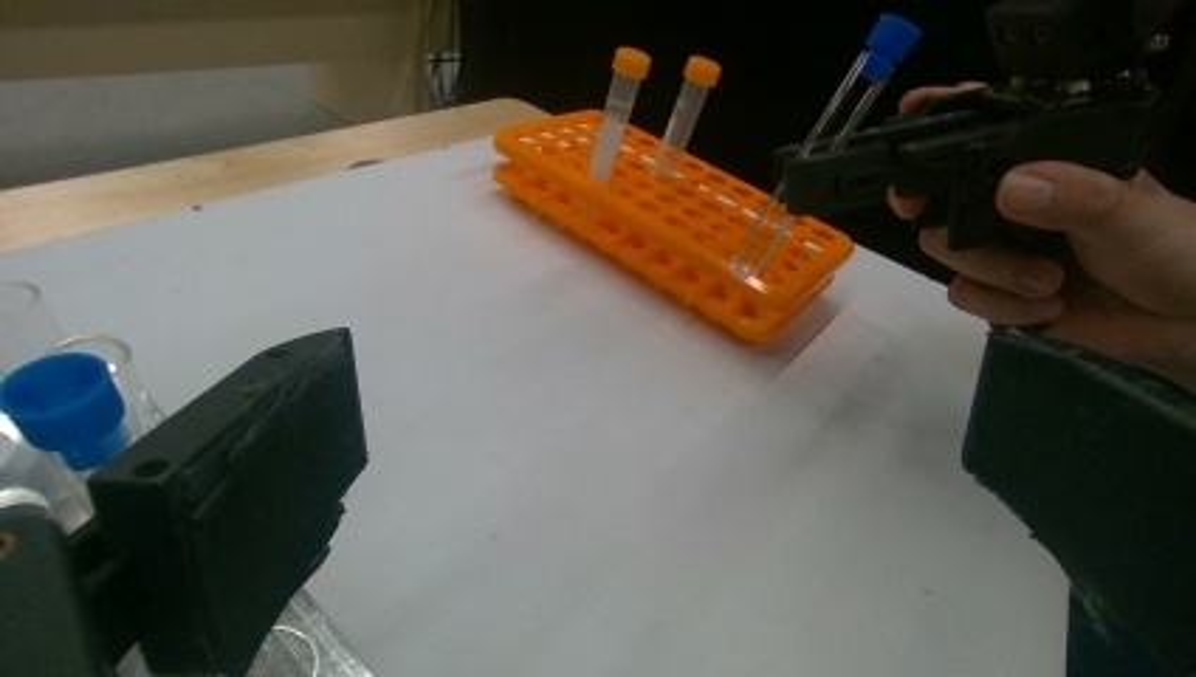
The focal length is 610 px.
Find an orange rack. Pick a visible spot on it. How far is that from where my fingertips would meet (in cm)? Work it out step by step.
Where the fingertips would meet: at (653, 373), depth ≈ 11.2 cm
Orange rack: at (675, 212), depth ≈ 39.6 cm
Ahead = object depth − fingertip depth = 39.6 − 11.2 = 28.4 cm
Right of the fingertips ≈ 4.2 cm
Down from the fingertips ≈ -8.7 cm
Total distance = √(ahead² + right² + down²) = √(28.4² + 4.2² + (-8.7)²) = 30.0 cm
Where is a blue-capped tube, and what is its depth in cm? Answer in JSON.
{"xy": [63, 410], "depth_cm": 10.6}
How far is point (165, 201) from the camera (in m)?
0.399
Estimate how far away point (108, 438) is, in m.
0.114
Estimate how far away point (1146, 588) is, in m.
0.069
